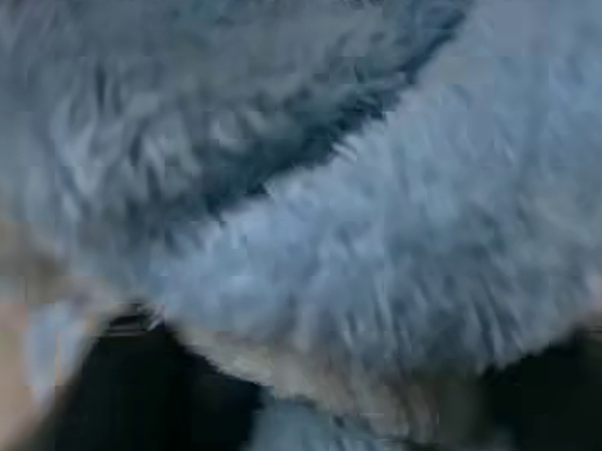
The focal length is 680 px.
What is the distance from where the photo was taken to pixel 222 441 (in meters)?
0.077

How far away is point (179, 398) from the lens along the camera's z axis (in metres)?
0.073

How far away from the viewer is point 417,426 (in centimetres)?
7.6

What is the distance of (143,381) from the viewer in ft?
0.231

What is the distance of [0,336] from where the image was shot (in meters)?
0.097
